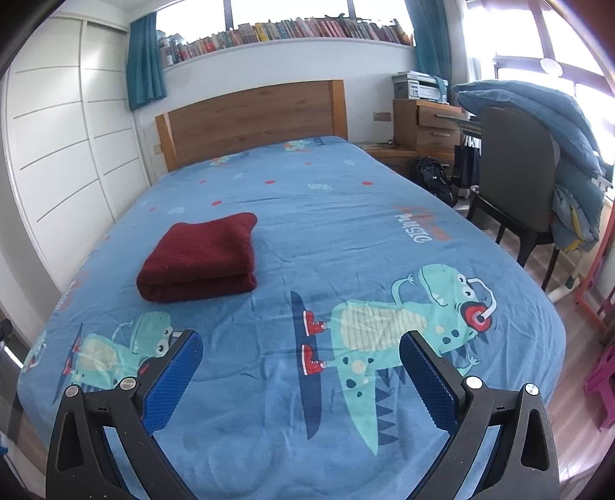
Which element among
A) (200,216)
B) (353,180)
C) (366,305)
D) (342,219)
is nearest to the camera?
(366,305)

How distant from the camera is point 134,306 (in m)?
0.417

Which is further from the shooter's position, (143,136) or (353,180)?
(143,136)

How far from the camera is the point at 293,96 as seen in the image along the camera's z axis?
5.062ft

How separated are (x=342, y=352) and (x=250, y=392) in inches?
5.36

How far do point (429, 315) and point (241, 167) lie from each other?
1.228 m

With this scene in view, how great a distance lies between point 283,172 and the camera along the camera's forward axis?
1.045m

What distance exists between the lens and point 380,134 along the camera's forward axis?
5.976 ft

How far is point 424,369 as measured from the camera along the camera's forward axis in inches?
3.15

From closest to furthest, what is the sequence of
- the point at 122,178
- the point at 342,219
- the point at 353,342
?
the point at 353,342
the point at 342,219
the point at 122,178

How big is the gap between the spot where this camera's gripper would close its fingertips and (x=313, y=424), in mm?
185

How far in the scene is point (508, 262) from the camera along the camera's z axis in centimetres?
39.8

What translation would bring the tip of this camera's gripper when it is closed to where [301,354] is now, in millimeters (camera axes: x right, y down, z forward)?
(-5, 89, 185)

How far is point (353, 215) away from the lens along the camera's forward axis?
625mm

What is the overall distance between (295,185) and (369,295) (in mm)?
620

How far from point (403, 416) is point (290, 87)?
202.7cm

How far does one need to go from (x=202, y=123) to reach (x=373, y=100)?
1.434 meters

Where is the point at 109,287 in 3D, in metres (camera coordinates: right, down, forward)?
(-0.526, 0.065, 0.484)

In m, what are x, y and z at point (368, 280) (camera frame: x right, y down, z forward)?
(0.113, 0.031, 0.410)

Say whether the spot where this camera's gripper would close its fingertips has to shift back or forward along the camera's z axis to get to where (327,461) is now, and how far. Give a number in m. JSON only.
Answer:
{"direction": "forward", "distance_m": 0.059}

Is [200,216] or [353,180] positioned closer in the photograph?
[200,216]

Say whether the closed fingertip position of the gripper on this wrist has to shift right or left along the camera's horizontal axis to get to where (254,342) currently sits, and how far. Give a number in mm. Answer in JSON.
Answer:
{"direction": "left", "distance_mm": 74}

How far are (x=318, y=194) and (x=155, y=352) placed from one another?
2.184ft

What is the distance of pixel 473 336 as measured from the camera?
285 mm

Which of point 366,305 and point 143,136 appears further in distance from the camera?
point 143,136

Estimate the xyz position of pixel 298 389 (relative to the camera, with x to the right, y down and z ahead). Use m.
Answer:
(-0.007, 0.160, 0.273)

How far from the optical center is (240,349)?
328mm
